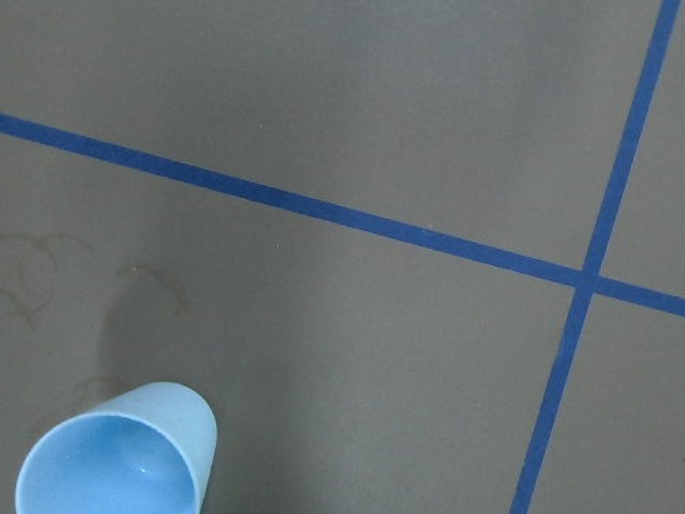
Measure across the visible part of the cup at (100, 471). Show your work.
Real span ≈ 7.9 cm
Endpoints: (21, 471), (209, 471)
Apparent span = 209 − 21 = 188 px
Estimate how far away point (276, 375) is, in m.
0.34
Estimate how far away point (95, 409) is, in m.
0.27
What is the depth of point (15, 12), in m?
0.33
